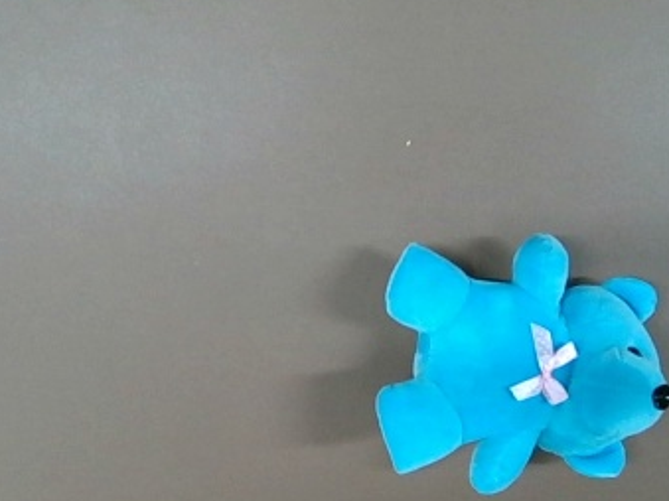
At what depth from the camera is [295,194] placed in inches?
20.98

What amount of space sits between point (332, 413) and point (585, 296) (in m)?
0.193

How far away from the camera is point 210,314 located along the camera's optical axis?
543 millimetres

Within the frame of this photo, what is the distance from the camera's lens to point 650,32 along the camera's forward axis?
0.519 meters

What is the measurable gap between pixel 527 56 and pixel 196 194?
24.2 cm

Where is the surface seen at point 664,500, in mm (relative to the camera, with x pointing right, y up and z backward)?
(239, -181, -551)

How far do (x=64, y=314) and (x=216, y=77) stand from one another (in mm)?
200

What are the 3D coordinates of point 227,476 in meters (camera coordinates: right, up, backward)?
(-0.079, -0.168, -0.556)

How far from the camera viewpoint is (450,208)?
530 millimetres

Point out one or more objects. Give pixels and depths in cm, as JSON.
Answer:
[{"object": "teddy", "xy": [523, 373], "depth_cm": 49.7}]

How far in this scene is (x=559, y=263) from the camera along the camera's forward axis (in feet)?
1.653

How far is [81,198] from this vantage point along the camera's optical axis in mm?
534

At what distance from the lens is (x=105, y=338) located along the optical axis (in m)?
0.545

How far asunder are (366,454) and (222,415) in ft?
0.361

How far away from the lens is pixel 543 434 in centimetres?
51.6
